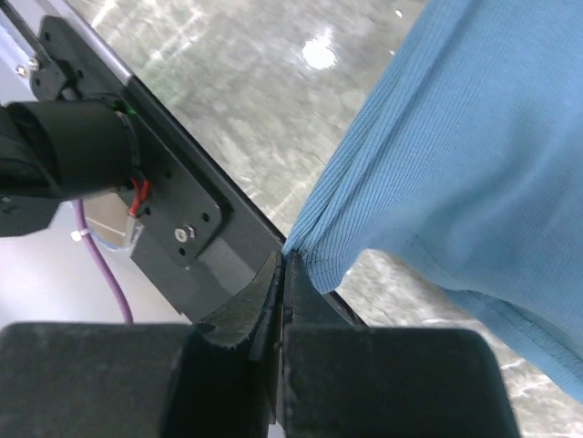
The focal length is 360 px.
Measured from the camera, pixel (214, 323) is 3.1 inches away.
The range from the camera to pixel (284, 140) is 8.0 inches.
The distance between the camera and pixel (137, 181) comes out to 10.0 inches.
The estimated depth of pixel (230, 276) from the camera is 10.0 inches.
The z-distance from the camera to pixel (523, 220) is 6.1 inches.
The range from the camera to pixel (138, 46) is 9.2 inches.
